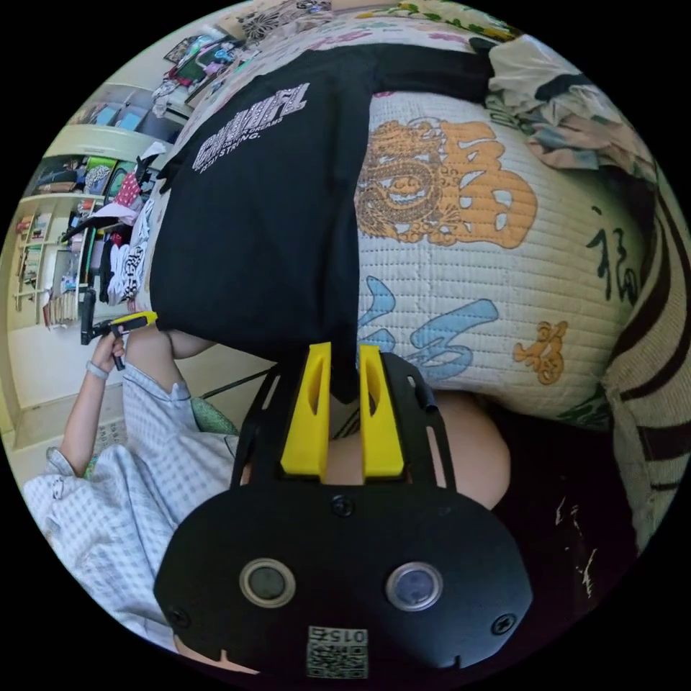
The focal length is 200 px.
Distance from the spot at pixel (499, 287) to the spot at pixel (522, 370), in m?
0.071 m

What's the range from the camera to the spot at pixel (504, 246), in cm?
12.3 cm

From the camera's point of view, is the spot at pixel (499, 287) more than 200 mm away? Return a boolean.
false

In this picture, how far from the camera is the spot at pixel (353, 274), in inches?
6.7 in

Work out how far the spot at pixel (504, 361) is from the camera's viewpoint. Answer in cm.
13.6 cm

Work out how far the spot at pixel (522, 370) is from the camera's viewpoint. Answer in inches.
5.2 in

